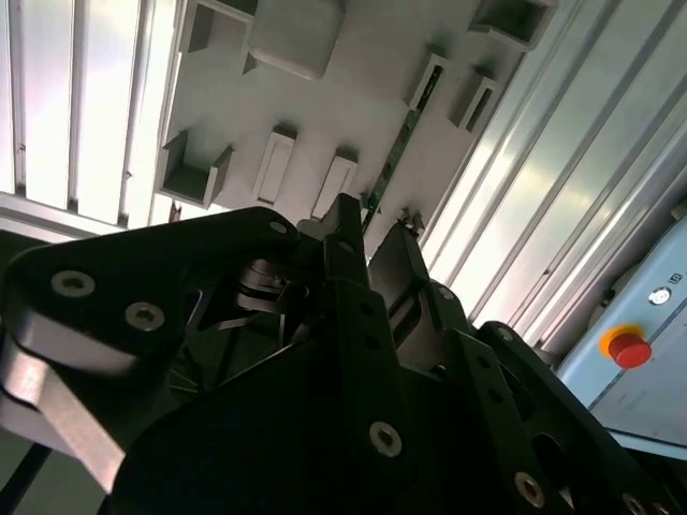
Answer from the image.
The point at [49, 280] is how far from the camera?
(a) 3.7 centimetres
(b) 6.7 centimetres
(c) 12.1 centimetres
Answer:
(b) 6.7 centimetres
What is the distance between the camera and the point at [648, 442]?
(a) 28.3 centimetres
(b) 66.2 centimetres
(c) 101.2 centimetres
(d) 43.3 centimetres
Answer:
(d) 43.3 centimetres
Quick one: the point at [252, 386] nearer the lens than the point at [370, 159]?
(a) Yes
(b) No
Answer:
(a) Yes
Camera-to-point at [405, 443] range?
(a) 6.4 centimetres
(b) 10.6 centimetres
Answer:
(a) 6.4 centimetres
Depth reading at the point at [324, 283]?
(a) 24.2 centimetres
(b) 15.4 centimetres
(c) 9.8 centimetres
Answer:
(c) 9.8 centimetres
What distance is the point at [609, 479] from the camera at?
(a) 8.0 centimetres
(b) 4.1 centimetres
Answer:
(a) 8.0 centimetres
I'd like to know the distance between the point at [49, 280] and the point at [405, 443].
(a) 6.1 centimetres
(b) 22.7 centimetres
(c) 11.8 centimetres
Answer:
(a) 6.1 centimetres
